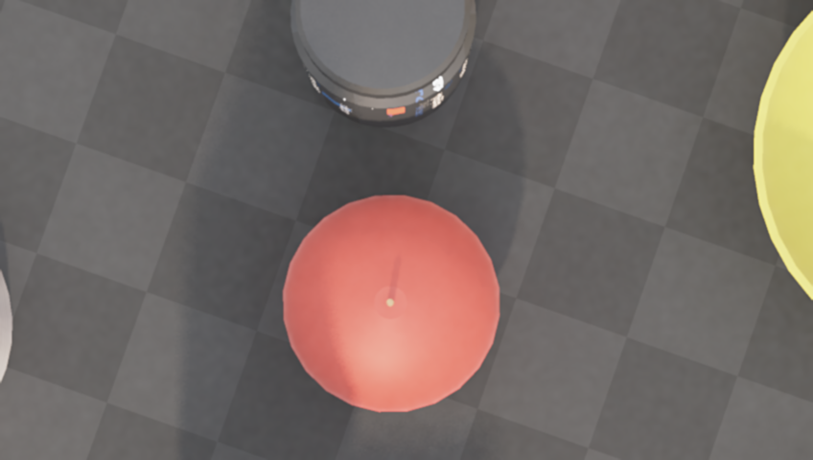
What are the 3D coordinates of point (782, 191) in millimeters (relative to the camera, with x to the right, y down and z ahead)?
(146, -15, 715)

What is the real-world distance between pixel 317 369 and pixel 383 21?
5.19 inches

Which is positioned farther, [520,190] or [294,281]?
[520,190]

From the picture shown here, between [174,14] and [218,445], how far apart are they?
17.4 cm

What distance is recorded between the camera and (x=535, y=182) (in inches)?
29.08

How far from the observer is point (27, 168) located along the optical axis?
0.739 m

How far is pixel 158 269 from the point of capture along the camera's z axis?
73.7 cm

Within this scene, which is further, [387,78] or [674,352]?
[674,352]

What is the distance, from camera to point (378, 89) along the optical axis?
2.117ft

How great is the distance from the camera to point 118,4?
2.434 ft

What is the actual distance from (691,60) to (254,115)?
177mm

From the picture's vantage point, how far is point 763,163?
696mm

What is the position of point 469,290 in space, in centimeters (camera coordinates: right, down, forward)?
(2.3, 2.2, 67.1)

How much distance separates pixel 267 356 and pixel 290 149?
84mm

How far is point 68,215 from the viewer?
2.422ft

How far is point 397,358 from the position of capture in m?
0.664

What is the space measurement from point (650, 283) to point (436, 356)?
4.50 inches

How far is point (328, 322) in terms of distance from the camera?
0.666 metres

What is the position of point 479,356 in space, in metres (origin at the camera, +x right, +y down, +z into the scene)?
(0.027, 0.047, 0.684)

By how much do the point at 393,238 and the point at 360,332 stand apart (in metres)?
0.036
